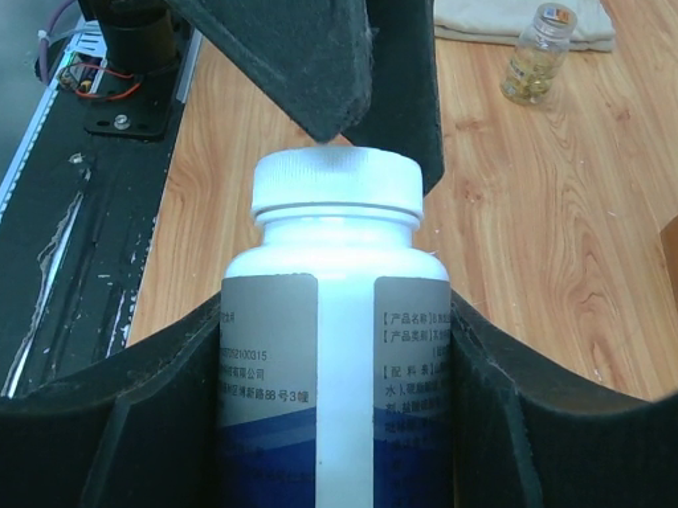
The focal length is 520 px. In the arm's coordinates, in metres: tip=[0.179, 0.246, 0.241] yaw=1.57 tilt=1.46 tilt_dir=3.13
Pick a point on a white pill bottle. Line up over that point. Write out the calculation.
White pill bottle: pixel (335, 416)
Spot straight below the gripper: (340, 295)
Offset right in the picture ≈ -0.005 m
Offset up in the picture ≈ -0.044 m
Picture right, in the arm's axes = (cos(yaw), sin(yaw)) = (cos(1.57), sin(1.57)) = (0.001, 1.000)
Picture up, in the arm's axes = (-sin(yaw), cos(yaw)) = (-1.000, 0.001)
Move = offset right · picture right + offset up · picture up = -0.005 · (0.001, 1.000) + (-0.044) · (-1.000, 0.001) = (0.044, -0.005) m
Goal = tip + move = (0.179, 0.246) + (0.044, -0.005) = (0.223, 0.241) m
Length of the move = √(0.044² + (-0.005)²) = 0.044 m
Lined up before moving (within 0.02 m)? 0.044 ≥ 0.02, so no
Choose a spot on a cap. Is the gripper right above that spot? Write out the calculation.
Cap: pixel (330, 175)
Spot straight below the gripper: (340, 295)
Offset right in the picture ≈ -0.009 m
Offset up in the picture ≈ -0.003 m
Picture right, in the arm's axes = (cos(yaw), sin(yaw)) = (cos(1.57), sin(1.57)) = (0.001, 1.000)
Picture up, in the arm's axes = (-sin(yaw), cos(yaw)) = (-1.000, 0.001)
Move = offset right · picture right + offset up · picture up = -0.009 · (0.001, 1.000) + (-0.003) · (-1.000, 0.001) = (0.003, -0.009) m
Goal = tip + move = (0.179, 0.246) + (0.003, -0.009) = (0.182, 0.237) m
Length of the move = √(0.003² + (-0.009)²) = 0.009 m
Lined up (within 0.02 m)? 0.009 < 0.02, so yes
